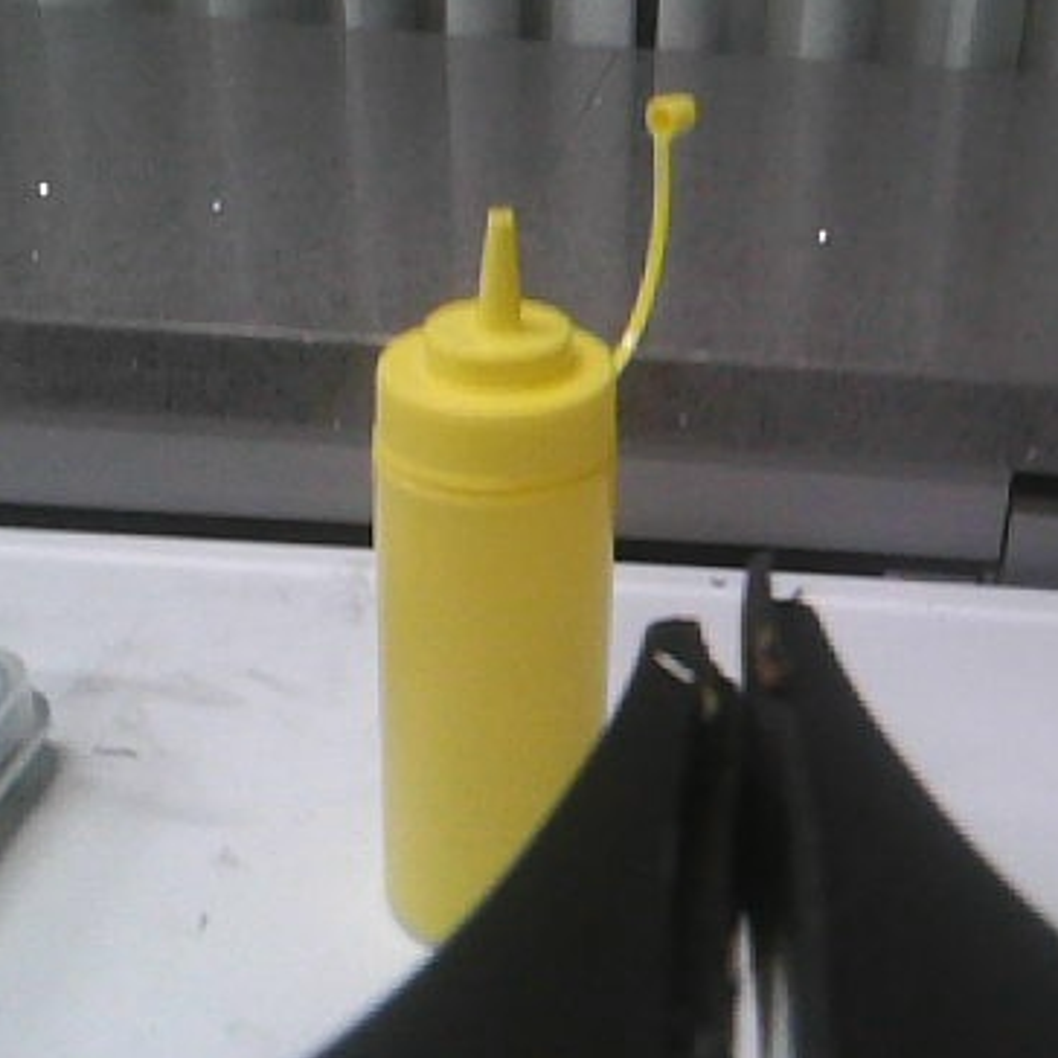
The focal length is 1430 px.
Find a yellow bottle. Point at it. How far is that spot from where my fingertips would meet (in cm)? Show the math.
Where the fingertips would meet: at (745, 725), depth ≈ 11.7 cm
Yellow bottle: at (495, 396), depth ≈ 34.6 cm
Ahead = object depth - fingertip depth = 34.6 - 11.7 = 22.9 cm
Right of the fingertips ≈ -5.5 cm
Down from the fingertips ≈ -1.6 cm
Straight-line distance = sqrt(ahead^2 + right^2 + down^2) = sqrt(22.9^2 + (-5.5)^2 + (-1.6)^2) = 23.6 cm
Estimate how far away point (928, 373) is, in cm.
54.9
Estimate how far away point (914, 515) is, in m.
0.584
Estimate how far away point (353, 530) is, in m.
0.595
